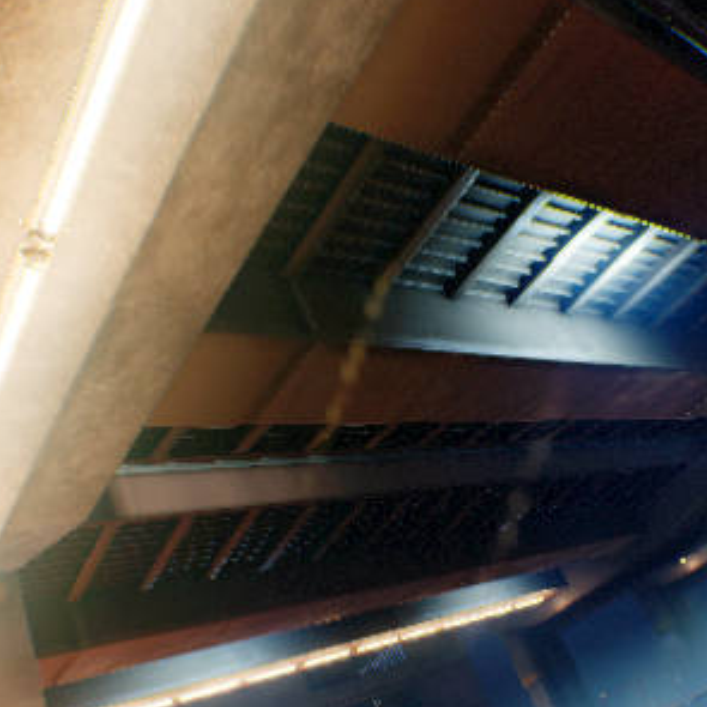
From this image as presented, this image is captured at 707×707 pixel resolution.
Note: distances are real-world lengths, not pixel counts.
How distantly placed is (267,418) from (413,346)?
2619mm

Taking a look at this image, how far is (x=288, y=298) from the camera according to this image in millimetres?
11527

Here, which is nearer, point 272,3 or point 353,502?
point 272,3

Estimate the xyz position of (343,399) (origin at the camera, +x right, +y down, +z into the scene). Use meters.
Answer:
(-0.11, 0.82, 12.86)

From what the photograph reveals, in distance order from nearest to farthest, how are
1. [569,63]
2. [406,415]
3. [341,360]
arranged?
1. [569,63]
2. [341,360]
3. [406,415]

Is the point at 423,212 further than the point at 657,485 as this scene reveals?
No

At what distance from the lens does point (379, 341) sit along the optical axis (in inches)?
474

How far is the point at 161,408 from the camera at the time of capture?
1112 cm

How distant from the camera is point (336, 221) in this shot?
11248mm

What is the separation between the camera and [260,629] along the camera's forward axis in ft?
72.1

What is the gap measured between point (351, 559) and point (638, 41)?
18.1 m

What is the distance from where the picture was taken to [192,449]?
15.7 m

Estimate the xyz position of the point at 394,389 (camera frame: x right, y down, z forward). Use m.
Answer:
(0.76, 0.68, 13.26)

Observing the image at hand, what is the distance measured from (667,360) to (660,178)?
7.79 m

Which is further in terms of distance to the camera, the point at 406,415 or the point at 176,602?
the point at 176,602

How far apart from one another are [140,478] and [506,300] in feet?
29.6

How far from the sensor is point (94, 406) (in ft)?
29.7

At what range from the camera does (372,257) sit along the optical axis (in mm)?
12717

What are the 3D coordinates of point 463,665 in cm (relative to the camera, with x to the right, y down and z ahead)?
(769, 2162, 5046)

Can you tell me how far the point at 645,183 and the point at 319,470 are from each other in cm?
1210

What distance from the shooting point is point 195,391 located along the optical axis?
36.4ft

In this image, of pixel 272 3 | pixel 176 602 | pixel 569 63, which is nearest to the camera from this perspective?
pixel 272 3

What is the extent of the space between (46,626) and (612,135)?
51.9ft
